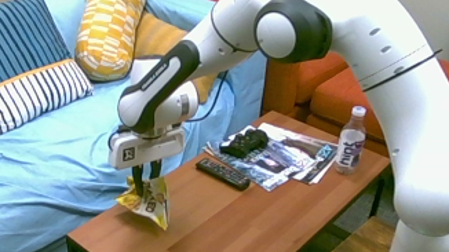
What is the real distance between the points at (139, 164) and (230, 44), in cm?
44.0
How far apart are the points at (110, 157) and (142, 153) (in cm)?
7.7
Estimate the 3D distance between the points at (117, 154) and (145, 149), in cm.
7.5
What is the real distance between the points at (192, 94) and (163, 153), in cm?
21.4
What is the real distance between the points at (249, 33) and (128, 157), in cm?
45.6
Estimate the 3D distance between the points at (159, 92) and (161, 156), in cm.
30.0
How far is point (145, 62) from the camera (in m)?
1.176
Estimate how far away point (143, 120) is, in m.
1.089
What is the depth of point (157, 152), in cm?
130.9
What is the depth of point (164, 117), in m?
1.117
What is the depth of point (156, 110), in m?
1.076
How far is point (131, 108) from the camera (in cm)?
109.3
